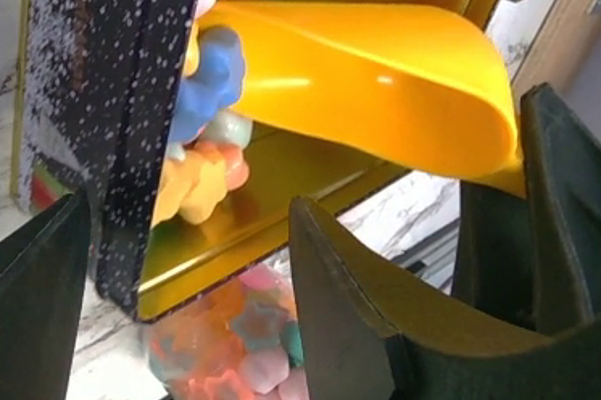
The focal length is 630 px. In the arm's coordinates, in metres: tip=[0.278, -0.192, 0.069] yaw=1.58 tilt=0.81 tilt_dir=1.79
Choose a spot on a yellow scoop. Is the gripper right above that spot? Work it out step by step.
Yellow scoop: at (453, 108)
Spot straight below the gripper: (53, 106)
Offset right in the image: about 0.101 m
Offset up in the image: about -0.017 m
Image right, in the arm's axes = (cos(yaw), sin(yaw)) = (cos(1.58), sin(1.58)) = (-0.009, 1.000)
Image up, in the arm's axes = (-sin(yaw), cos(yaw)) = (-1.000, -0.009)
Move = offset right * image right + offset up * image up = 0.101 * (-0.009, 1.000) + (-0.017) * (-1.000, -0.009) = (0.016, 0.101) m
New position = tip + move = (0.278, -0.192) + (0.016, 0.101) = (0.294, -0.091) m
Length of the move = sqrt(0.016^2 + 0.101^2) = 0.102 m
Lined up (within 0.02 m)? 0.102 >= 0.02, so no
